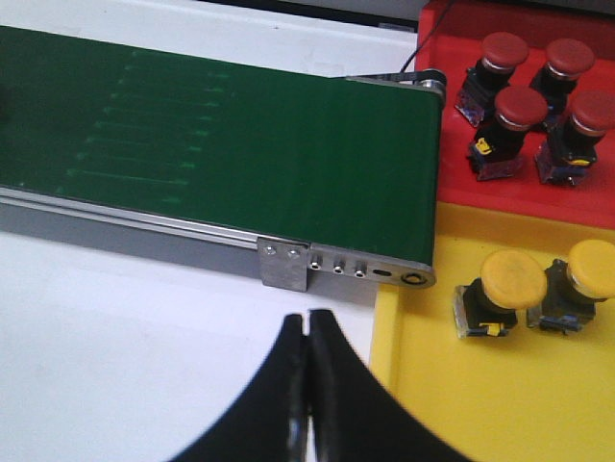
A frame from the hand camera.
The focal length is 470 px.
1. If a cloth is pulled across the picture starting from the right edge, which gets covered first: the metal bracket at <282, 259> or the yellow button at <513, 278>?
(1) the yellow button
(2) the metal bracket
(1)
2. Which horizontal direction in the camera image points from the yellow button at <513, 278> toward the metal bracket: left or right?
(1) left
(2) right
(1)
